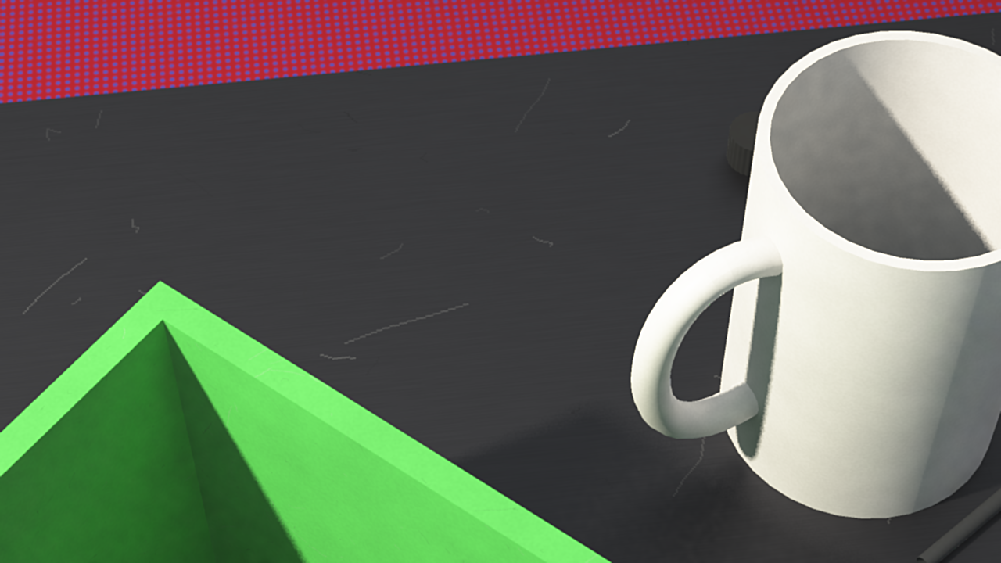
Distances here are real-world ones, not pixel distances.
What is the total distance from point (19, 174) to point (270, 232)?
0.272 ft

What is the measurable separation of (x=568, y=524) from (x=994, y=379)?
0.121 metres

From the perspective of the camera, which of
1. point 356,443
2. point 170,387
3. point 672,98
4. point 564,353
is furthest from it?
point 672,98

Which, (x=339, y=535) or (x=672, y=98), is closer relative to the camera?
(x=339, y=535)

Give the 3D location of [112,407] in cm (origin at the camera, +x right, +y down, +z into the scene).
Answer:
(-8.6, 2.8, 46.0)

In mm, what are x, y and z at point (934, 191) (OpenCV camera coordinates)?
(118, -25, 566)

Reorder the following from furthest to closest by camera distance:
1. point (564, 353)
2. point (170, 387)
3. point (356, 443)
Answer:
point (564, 353) → point (170, 387) → point (356, 443)

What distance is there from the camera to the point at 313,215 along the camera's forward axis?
2.077 feet

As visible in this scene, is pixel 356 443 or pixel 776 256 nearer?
pixel 356 443

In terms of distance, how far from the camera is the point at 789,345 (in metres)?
0.524

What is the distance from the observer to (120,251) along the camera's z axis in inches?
24.59

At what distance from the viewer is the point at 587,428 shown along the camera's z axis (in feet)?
1.922

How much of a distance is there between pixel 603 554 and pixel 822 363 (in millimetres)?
85

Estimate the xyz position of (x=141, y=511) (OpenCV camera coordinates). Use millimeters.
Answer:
(-86, 55, 495)

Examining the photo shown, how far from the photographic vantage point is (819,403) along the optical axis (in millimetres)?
532

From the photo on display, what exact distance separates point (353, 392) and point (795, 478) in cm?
12.7

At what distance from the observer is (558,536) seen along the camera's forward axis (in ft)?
1.397

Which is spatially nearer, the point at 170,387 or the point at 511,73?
the point at 170,387

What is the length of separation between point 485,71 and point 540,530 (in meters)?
0.271

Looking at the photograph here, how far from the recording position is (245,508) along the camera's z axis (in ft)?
1.659

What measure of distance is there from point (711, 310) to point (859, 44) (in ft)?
0.373

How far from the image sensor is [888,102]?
0.544 meters

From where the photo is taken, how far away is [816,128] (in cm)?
54.5
